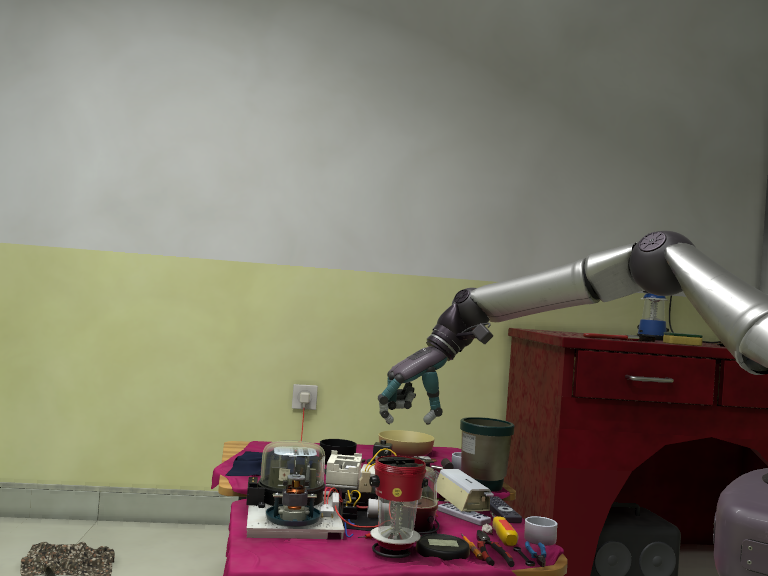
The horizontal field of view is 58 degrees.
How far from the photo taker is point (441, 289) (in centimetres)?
246.1

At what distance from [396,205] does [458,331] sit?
4.168 feet

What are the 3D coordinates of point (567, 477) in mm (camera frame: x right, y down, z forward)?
(520, 537, 1964)

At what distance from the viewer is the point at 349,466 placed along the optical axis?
147.3 centimetres

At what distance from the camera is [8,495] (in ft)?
7.490

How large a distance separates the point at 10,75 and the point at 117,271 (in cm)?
73.5

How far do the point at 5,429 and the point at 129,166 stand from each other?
962 mm

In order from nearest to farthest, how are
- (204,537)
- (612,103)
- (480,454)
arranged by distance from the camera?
1. (480,454)
2. (204,537)
3. (612,103)

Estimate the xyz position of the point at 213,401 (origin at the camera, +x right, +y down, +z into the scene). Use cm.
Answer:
(-58.2, 38.8, 236.8)

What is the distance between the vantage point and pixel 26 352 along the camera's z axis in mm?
2301

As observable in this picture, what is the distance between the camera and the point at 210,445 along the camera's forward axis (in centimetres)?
236.6

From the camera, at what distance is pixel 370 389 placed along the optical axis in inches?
95.65

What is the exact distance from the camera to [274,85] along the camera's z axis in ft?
7.871

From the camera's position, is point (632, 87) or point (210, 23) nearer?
point (210, 23)

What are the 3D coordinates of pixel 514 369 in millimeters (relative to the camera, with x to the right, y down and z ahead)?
(454, 283, 2411)

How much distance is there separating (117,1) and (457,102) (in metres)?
1.208

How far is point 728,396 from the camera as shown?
2.002 m

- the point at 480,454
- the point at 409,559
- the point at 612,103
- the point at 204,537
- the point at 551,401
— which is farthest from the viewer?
the point at 612,103

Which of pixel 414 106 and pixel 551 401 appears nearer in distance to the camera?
pixel 551 401

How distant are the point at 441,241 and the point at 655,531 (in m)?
1.144

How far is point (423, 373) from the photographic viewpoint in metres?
1.212

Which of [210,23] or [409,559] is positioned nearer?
[409,559]

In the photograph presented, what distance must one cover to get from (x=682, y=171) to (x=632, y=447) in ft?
3.708
